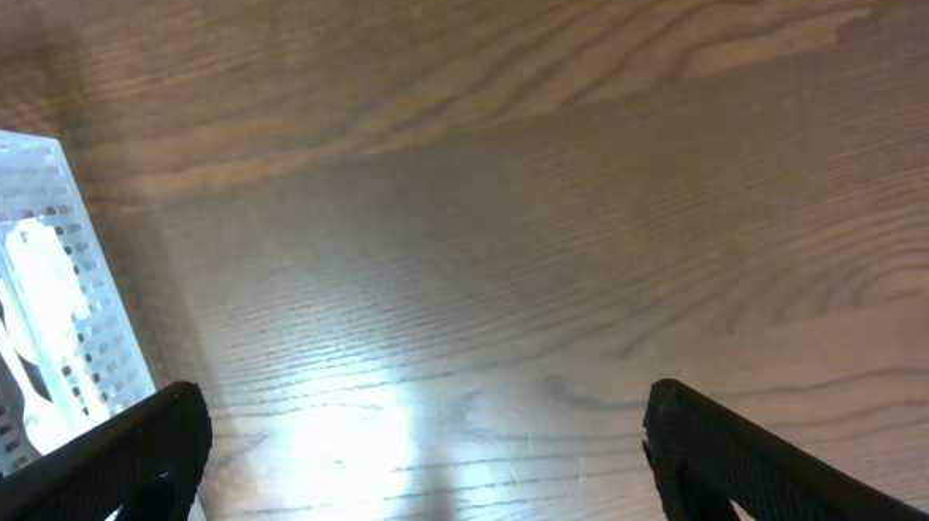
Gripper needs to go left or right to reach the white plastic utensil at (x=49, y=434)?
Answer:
left
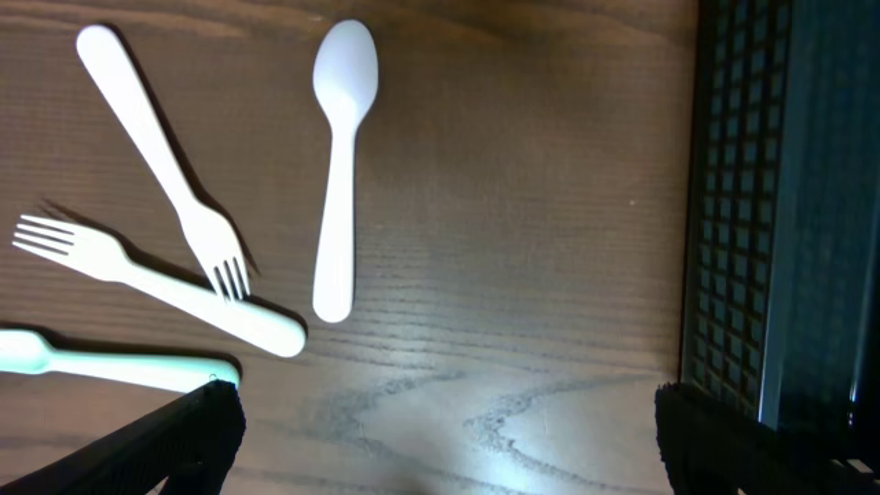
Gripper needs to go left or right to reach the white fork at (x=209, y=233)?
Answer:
left
